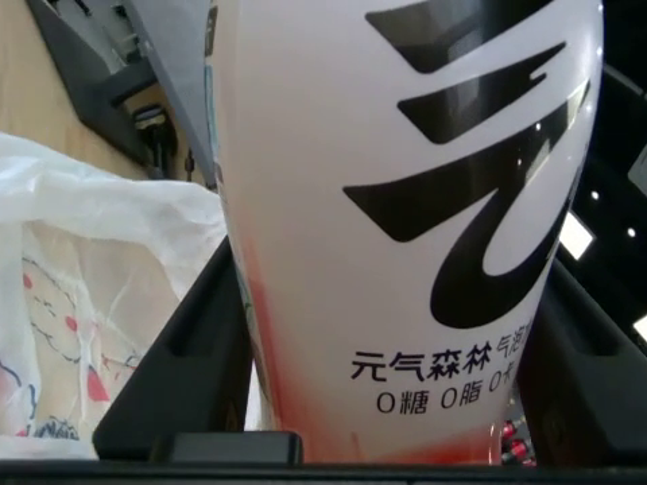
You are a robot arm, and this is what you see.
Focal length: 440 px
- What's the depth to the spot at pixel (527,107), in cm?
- approx. 5.9 cm
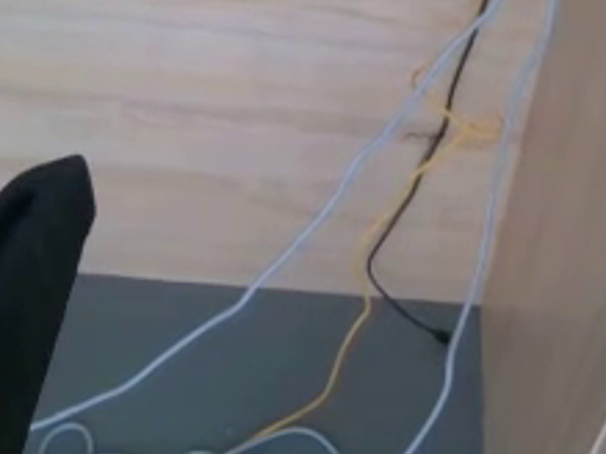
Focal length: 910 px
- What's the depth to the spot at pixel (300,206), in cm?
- approx. 114.5 cm
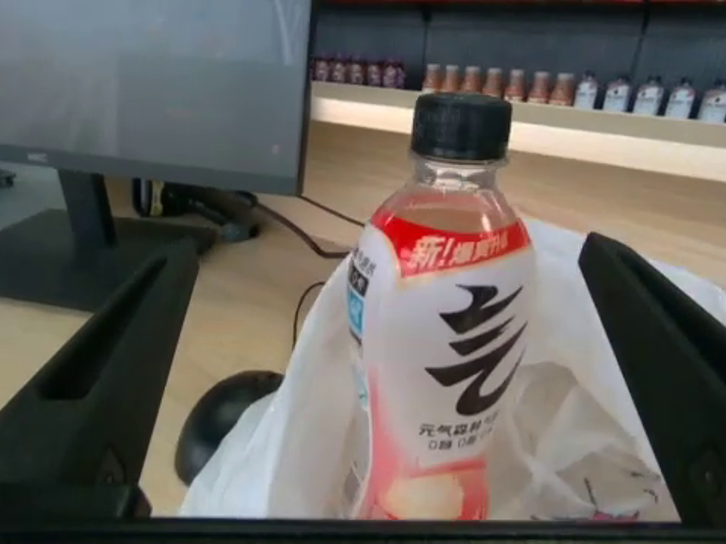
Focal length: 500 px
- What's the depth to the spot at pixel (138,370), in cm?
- approx. 8.4 cm
